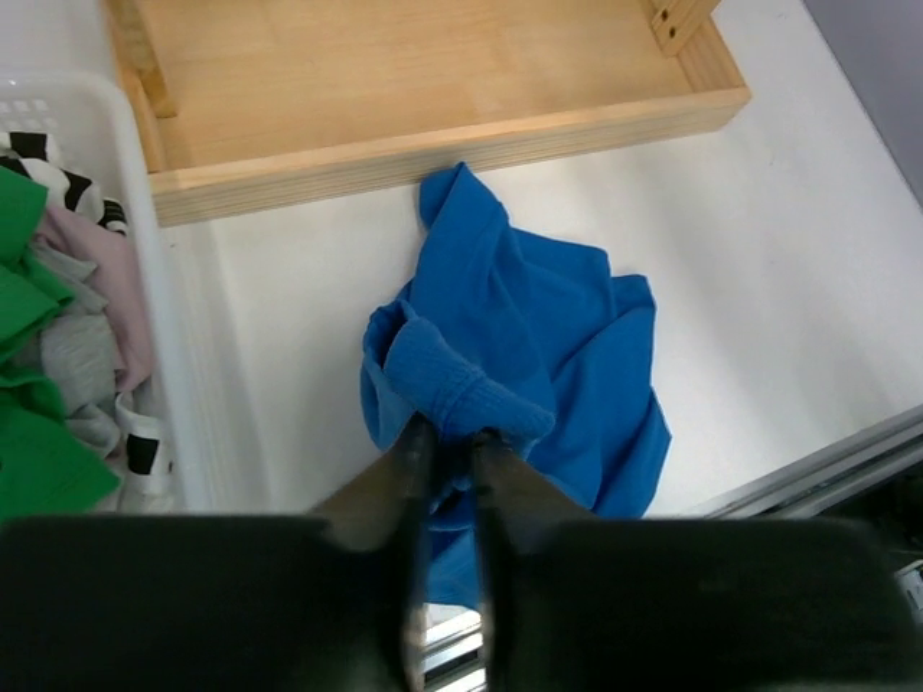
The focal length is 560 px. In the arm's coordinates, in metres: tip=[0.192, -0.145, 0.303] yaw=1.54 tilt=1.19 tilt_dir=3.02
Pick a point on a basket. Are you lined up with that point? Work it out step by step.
Basket: at (75, 107)
Going straight down, the gripper lands at: (456, 424)
Error right in the picture ≈ -0.214 m
Error up in the picture ≈ 0.235 m
Picture right, in the arm's axes = (cos(yaw), sin(yaw)) = (cos(1.54), sin(1.54)) = (0.031, 1.000)
Picture up, in the arm's axes = (-sin(yaw), cos(yaw)) = (-1.000, 0.031)
Move = error right × picture right + error up × picture up = -0.214 × (0.031, 1.000) + 0.235 × (-1.000, 0.031) = (-0.242, -0.207) m
New position = tip + move = (0.192, -0.145) + (-0.242, -0.207) = (-0.050, -0.352) m
Distance to move = √((-0.242)² + (-0.207)²) = 0.318 m
Lined up (within 0.02 m)? 0.318 ≥ 0.02, so no
